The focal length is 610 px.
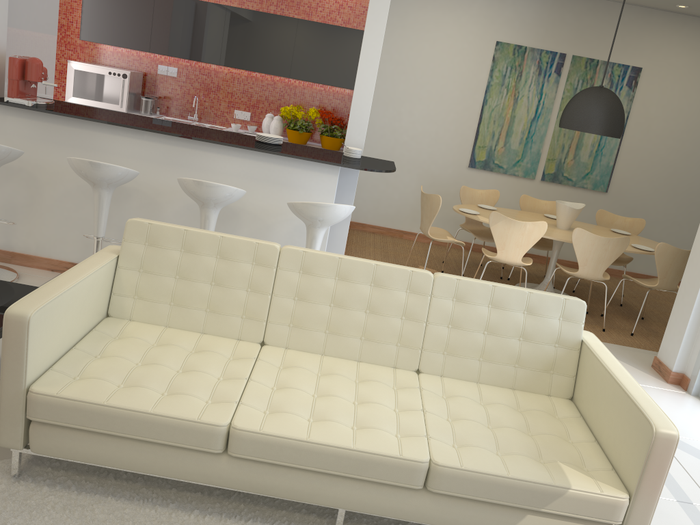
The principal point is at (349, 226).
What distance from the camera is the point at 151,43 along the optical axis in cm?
687

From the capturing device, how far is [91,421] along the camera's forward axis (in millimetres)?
2306

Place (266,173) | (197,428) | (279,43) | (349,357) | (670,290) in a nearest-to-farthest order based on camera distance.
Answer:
(197,428)
(349,357)
(266,173)
(670,290)
(279,43)

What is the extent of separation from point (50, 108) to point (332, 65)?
131 inches

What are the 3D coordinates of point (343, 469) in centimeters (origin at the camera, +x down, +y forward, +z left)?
(93, 231, 2)

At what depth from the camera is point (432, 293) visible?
3.02 metres

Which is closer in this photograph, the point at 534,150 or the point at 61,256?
the point at 61,256

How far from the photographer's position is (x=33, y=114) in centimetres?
433

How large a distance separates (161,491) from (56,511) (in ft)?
1.30

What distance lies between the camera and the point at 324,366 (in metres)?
2.91

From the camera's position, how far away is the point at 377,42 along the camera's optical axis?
4.74m

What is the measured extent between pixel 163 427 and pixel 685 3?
673cm

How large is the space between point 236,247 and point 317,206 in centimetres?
91

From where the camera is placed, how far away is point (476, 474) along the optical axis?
230 centimetres

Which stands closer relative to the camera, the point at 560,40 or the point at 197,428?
the point at 197,428

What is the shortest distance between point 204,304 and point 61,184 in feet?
6.94

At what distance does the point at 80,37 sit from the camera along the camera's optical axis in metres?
6.88

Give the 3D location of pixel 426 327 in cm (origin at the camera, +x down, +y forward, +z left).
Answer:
(50, 301, -38)

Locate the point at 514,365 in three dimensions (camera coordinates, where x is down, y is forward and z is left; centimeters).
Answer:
(69, 303, -82)

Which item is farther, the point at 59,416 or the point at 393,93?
the point at 393,93

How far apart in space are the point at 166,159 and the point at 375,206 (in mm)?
3599

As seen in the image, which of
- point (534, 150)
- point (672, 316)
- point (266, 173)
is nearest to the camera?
point (266, 173)

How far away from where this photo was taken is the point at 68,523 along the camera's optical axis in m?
2.25
